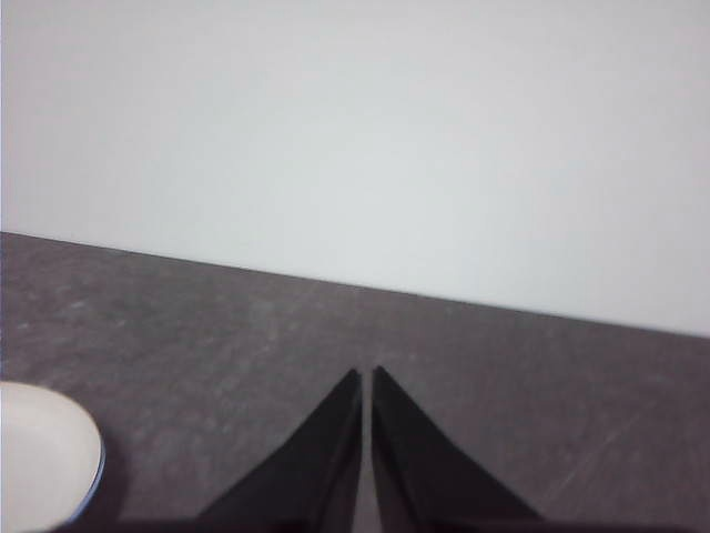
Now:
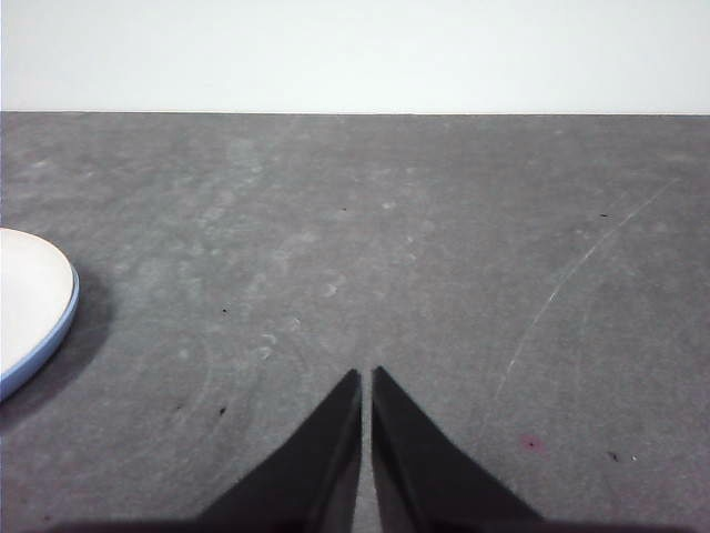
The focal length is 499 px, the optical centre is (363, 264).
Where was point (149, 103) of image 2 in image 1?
[185, 253]
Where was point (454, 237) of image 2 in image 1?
hidden
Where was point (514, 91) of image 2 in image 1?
[511, 289]
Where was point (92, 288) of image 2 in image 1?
[111, 454]
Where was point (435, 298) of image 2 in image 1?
hidden
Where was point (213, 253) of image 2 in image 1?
[224, 429]
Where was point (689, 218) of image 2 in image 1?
[663, 449]
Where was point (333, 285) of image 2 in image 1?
hidden
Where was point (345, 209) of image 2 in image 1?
hidden
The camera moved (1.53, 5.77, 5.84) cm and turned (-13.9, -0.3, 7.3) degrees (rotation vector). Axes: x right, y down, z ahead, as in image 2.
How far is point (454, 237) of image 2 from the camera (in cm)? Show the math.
Same point in image 1: hidden, so can't triangulate
Depth ≈ 41.3 cm
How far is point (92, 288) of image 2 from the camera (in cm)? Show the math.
Same point in image 1: (111, 454)
Lens distortion: small
With the camera's turn undone = (111, 454) rotated by (13.9, 0.3, -7.3) degrees = (148, 352)
Shift in y = 352 - 288 = 64 px
Pixels from centre = 352 - 264 = 88 px
Depth = (focal length × move down - pixels from centre × move ahead) / shift = (499 × 5.77 - 88 × 5.84) / 64 = (2879.23 - 513.92) / 64 = 2365.31 / 64 = 37.0 cm
